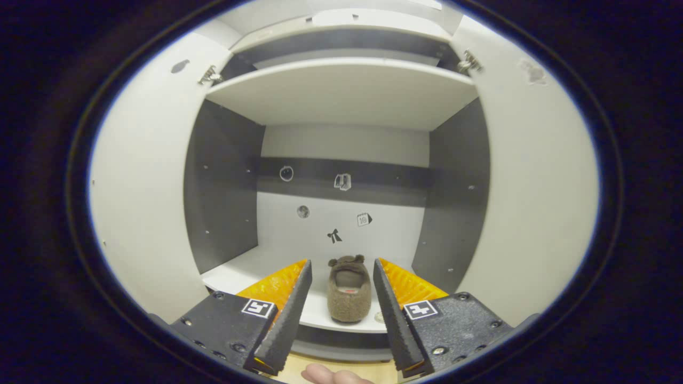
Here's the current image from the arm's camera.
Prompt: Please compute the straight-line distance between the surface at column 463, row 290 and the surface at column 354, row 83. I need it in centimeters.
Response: 39 centimeters.

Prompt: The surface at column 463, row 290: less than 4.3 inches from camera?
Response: Nope.

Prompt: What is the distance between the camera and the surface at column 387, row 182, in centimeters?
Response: 44 centimeters.

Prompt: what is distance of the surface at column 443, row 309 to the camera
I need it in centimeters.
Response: 6 centimeters.

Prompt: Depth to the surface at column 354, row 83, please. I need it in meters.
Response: 0.22 meters.

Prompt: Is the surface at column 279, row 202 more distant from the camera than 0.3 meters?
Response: Yep.

